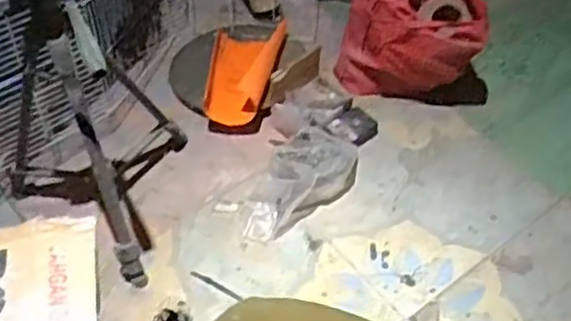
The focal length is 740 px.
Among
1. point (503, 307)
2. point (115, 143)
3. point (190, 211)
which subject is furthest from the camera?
point (115, 143)

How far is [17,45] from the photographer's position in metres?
1.164

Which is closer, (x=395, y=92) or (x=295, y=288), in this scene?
(x=295, y=288)

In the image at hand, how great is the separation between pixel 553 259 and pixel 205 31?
850mm

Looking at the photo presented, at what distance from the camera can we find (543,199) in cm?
136.3

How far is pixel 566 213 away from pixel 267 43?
664mm

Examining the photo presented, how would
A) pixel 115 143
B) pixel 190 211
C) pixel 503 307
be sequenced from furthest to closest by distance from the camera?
pixel 115 143 → pixel 190 211 → pixel 503 307

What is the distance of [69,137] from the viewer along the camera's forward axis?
4.235 feet

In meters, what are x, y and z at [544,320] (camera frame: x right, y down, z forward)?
(0.415, 0.257, 1.178)

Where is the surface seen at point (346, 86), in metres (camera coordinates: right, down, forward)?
(0.122, -0.147, 1.471)

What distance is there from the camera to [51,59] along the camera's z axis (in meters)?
1.073

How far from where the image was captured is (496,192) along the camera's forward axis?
136.5cm

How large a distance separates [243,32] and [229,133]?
0.288 meters

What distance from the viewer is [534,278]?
1221 mm

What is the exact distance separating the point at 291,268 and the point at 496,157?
0.471 metres

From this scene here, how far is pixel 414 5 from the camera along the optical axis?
133.6 cm

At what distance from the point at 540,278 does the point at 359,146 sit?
399 mm

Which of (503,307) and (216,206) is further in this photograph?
(216,206)

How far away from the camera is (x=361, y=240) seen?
1285 mm

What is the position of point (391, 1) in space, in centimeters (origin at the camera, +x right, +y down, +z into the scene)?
(19.2, -28.9, 134.5)

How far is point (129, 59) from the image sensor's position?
4.880ft

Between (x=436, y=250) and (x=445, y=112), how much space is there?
0.321m
